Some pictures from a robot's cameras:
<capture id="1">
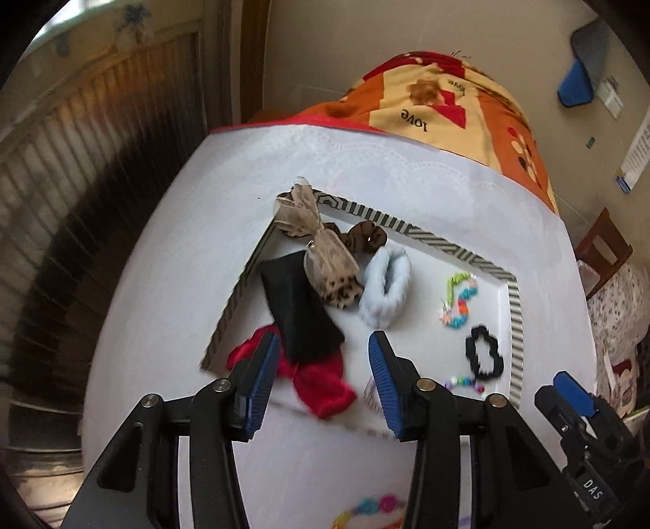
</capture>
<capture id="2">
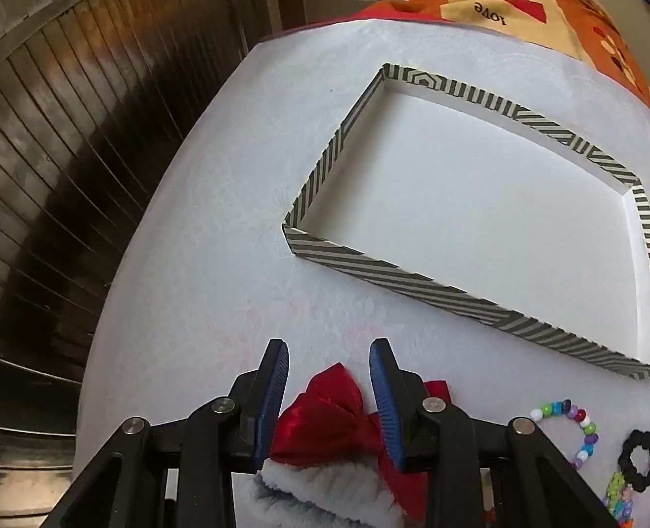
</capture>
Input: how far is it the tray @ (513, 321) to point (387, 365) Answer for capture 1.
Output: Roughly 0.282 metres.
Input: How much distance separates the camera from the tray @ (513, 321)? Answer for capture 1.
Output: The depth is 0.258 metres.
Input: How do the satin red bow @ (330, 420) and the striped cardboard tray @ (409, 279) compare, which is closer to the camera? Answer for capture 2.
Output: The satin red bow sits closer.
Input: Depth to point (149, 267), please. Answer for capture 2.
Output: It's roughly 0.209 metres from the lens.
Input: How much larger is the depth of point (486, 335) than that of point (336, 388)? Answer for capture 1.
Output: About 0.064 metres further away.
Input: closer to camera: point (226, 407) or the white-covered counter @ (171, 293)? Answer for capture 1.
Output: The closer one is point (226, 407).
